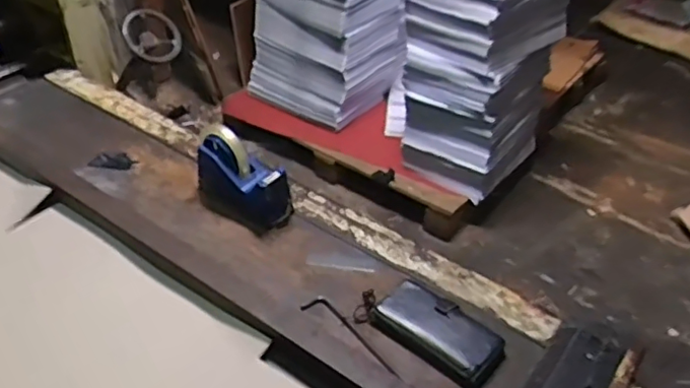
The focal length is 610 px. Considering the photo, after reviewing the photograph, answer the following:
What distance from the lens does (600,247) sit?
2.138m

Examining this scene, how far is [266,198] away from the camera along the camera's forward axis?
2.977 feet

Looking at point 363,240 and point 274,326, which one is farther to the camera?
point 363,240

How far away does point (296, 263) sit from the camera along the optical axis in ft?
2.874

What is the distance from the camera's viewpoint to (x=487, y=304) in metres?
0.822

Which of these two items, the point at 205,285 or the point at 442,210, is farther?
the point at 442,210

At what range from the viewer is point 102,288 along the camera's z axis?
815 mm

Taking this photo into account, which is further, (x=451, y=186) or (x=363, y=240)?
(x=451, y=186)

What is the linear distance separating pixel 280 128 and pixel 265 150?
6.57 inches

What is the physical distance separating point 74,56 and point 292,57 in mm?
1182

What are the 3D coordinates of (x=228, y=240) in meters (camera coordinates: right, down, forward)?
(-0.170, 0.068, 0.893)

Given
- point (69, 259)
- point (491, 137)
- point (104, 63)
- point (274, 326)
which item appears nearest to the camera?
point (274, 326)

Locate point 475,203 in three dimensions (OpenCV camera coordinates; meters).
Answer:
(0.467, 0.035, 2.186)

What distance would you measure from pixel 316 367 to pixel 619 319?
150.5cm

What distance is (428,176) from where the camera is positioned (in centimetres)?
221.4

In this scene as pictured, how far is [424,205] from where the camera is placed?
2120mm

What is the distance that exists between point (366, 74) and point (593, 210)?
1037 mm

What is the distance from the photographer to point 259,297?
0.785 m

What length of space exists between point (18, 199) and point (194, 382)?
1.467ft

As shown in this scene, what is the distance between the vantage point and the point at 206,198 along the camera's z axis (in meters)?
0.972

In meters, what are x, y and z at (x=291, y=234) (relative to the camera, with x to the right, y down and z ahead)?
(-0.080, 0.061, 0.923)

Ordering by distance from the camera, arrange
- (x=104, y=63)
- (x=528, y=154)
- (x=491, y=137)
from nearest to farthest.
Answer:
(x=104, y=63)
(x=491, y=137)
(x=528, y=154)

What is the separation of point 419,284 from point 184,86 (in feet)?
7.493
